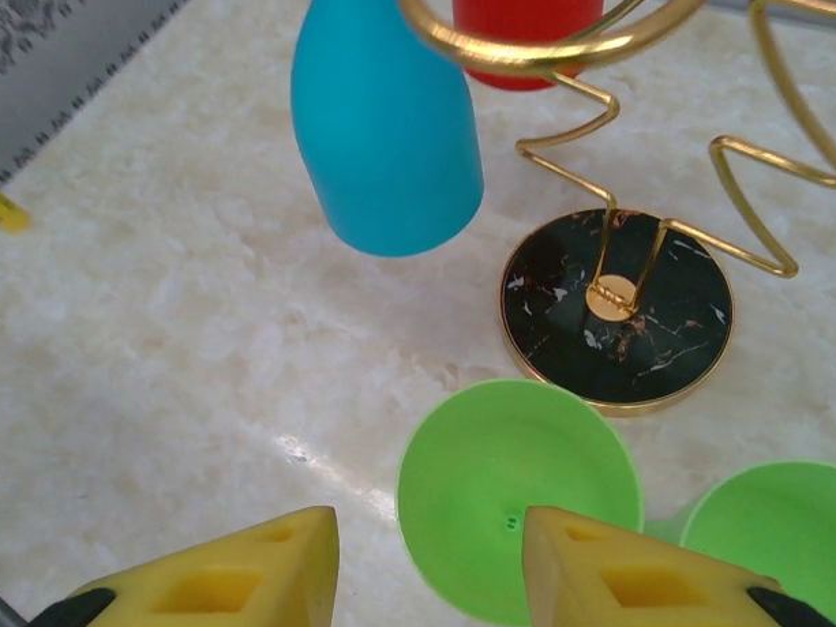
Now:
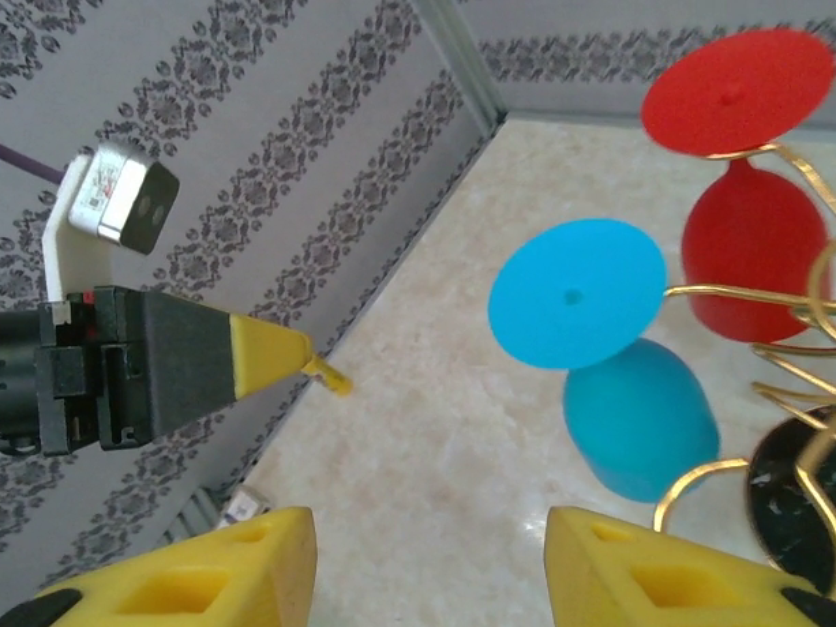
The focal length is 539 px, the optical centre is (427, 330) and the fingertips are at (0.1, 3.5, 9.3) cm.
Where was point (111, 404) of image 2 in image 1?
out of view
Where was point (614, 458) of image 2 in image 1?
[346, 173]
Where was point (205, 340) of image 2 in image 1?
out of view
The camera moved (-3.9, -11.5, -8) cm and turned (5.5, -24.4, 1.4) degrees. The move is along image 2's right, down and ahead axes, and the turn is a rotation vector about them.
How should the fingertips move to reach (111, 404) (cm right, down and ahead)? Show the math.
Same point in image 1: out of view, so can't triangulate
Estimated depth: about 21.2 cm
Right of the camera: about -12.6 cm
Down from the camera: about 2.9 cm
Offset = (right, down, depth) - fingertips = (-12.6, 2.9, 21.2) - (0.1, 3.5, 9.3) = (-12.7, -0.6, 11.9) cm
Between the fingers? no
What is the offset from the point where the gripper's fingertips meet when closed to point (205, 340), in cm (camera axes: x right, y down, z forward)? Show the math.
Same point in image 1: out of view, so can't triangulate
Estimated depth: about 21.4 cm
Right of the camera = (x - centre x) * depth / focal length = (205 - 427) * 21.4 / 539 = -8.8 cm
Down from the camera = (y - centre y) * depth / focal length = (340 - 330) * 21.4 / 539 = 0.4 cm
Offset = (right, down, depth) - fingertips = (-8.8, 0.4, 21.4) - (0.1, 3.5, 9.3) = (-8.9, -3.1, 12.1) cm
Between the fingers? no
